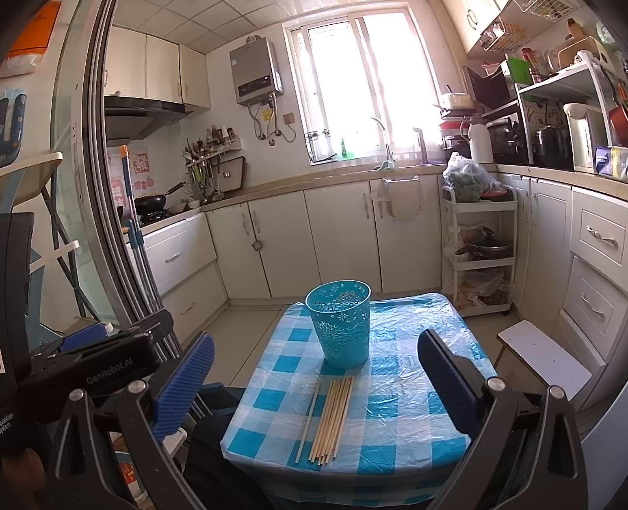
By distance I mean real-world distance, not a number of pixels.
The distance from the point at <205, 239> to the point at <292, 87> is 134 cm.
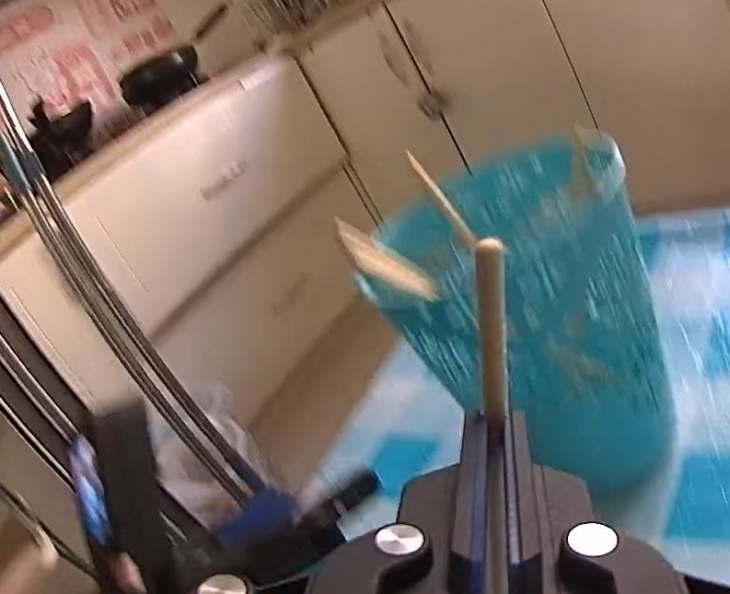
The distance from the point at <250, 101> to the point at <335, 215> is 41 cm.
